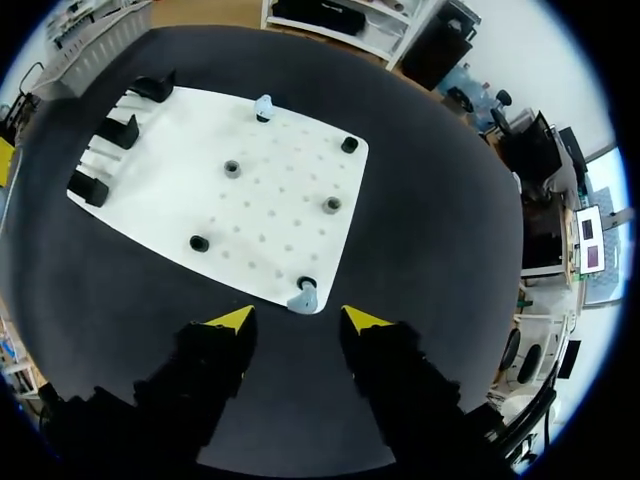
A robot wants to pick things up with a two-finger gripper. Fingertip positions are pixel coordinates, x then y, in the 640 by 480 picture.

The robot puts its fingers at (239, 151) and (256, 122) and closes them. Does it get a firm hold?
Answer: No

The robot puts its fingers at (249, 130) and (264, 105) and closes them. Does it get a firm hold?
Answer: Yes

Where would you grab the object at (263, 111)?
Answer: [[242, 116], [284, 119]]

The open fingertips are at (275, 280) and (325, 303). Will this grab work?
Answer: Yes

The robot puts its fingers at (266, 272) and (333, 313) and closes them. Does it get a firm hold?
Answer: Yes

